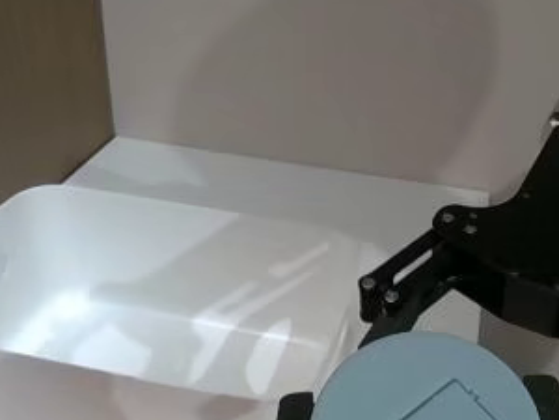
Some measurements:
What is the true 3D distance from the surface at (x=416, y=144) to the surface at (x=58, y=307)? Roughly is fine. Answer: 44 centimeters
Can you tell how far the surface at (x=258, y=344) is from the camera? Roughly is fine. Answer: 66 centimeters
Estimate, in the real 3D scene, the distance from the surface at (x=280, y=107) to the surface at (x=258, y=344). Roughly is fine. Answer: 36 centimeters
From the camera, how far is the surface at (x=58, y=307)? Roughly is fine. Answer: 70 centimeters
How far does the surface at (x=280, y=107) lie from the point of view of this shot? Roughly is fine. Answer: 92 centimeters
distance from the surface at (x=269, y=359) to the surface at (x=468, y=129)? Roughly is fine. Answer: 39 centimeters
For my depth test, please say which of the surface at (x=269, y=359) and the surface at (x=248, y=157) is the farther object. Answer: the surface at (x=248, y=157)
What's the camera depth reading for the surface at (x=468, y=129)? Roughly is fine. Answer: 87 centimeters
